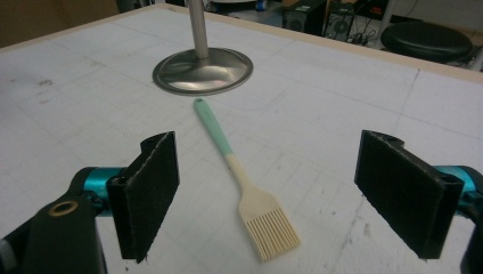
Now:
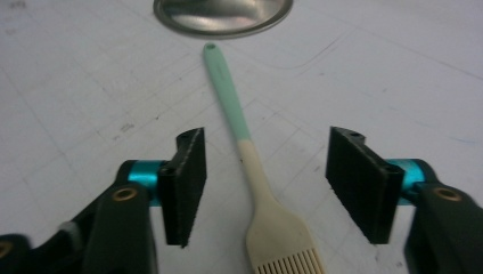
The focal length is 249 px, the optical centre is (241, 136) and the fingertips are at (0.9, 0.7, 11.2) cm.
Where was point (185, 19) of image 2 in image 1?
[177, 84]
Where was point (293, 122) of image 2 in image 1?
[260, 142]
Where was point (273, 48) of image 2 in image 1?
[243, 98]
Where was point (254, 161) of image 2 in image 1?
[237, 166]
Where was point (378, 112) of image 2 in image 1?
[316, 131]
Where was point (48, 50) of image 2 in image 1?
[76, 112]
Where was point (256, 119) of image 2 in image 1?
[236, 142]
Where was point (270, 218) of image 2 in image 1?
[252, 196]
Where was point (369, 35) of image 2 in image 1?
[306, 85]
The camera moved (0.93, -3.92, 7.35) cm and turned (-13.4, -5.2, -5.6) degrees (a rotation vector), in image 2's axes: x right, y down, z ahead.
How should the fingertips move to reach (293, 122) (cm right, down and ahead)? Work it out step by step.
Match in image 1: (260, 142)
Lens distortion: small
With the camera's turn undone = (260, 142) rotated by (13.4, 5.2, 5.6) degrees = (286, 86)
Parallax in y = 86 - 122 = -36 px
Pixels from centre = 86 - 136 = -50 px
Depth = (focal length * move down - pixels from centre * move ahead) / parallax = (249 * (-3.92) - (-50) * 7.35) / (-36) = (-976.08 - (-367.5)) / (-36) = -608.58 / (-36) = 16.9 cm
Right of the camera = (x - centre x) * depth / focal length = (293 - 241) * 16.9 / 249 = 3.5 cm
Down from the camera = (y - centre y) * depth / focal length = (122 - 136) * 16.9 / 249 = -1.0 cm
Offset = (right, down, depth) - fingertips = (3.5, -1.0, 16.9) - (0.9, 0.7, 11.2) = (2.6, -1.7, 5.7) cm
Is that point where the fingertips would close? no
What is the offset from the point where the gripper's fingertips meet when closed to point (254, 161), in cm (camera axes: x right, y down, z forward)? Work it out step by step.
Match in image 1: (237, 166)
Lens distortion: small
With the camera's turn undone = (237, 166) rotated by (13.4, 5.2, 5.6) degrees = (260, 108)
Parallax in y = 108 - 161 = -53 px
Pixels from centre = 108 - 136 = -28 px
Depth = (focal length * move down - pixels from centre * move ahead) / parallax = (249 * (-3.92) - (-28) * 7.35) / (-53) = (-976.08 - (-205.8)) / (-53) = -770.28 / (-53) = 14.5 cm
Right of the camera = (x - centre x) * depth / focal length = (254 - 241) * 14.5 / 249 = 0.8 cm
Down from the camera = (y - centre y) * depth / focal length = (161 - 136) * 14.5 / 249 = 1.5 cm
Offset = (right, down, depth) - fingertips = (0.8, 1.5, 14.5) - (0.9, 0.7, 11.2) = (-0.1, 0.8, 3.3) cm
Is that point where the fingertips would close? no
